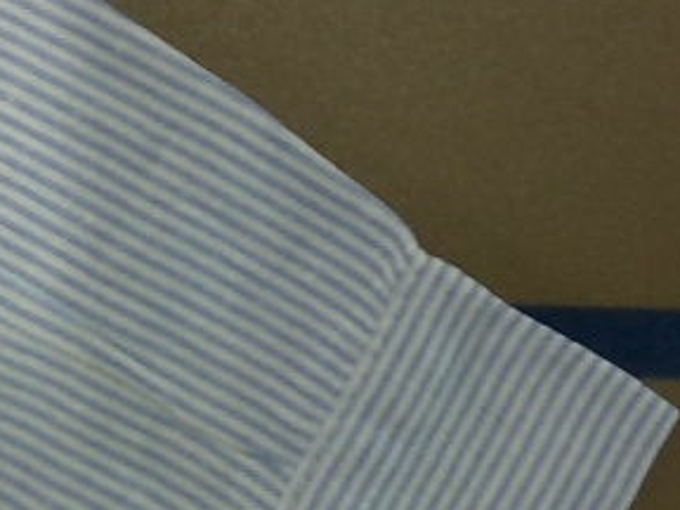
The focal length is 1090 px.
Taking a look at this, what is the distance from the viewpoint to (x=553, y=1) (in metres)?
0.159

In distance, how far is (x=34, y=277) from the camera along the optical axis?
0.156 m

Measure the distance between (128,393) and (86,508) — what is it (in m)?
0.017

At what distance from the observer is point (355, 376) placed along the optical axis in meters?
0.155

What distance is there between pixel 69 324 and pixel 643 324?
0.082 meters

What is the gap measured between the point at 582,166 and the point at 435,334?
32 mm

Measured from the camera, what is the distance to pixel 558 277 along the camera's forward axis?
15.8cm

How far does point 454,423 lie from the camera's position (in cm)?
15.5

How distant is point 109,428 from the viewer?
154 millimetres

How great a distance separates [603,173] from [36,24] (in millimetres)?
84

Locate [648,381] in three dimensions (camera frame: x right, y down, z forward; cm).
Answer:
(4.4, 1.8, 15.8)

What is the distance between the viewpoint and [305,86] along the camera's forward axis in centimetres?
15.8

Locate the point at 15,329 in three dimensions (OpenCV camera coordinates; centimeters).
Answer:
(-4.7, 1.1, 15.5)

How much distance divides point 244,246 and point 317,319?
0.59 inches

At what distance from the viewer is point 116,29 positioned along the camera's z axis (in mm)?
157

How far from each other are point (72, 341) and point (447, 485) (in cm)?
5.7

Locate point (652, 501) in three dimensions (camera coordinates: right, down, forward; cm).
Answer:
(4.5, 3.5, 15.8)

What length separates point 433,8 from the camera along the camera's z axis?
0.158 metres
